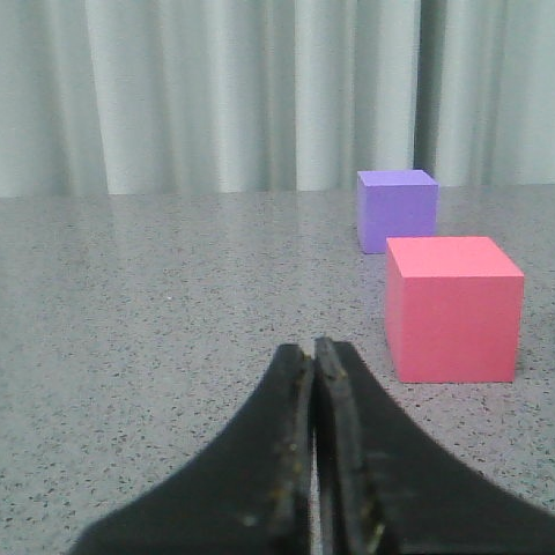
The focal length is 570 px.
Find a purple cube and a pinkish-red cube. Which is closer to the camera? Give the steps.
Purple cube: at (397, 201), depth ≈ 46.7 cm
Pinkish-red cube: at (453, 288), depth ≈ 27.8 cm
Depths: 27.8 < 46.7
Closer: pinkish-red cube
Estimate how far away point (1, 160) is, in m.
0.663
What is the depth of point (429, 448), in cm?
7.8
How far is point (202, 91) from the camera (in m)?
0.664
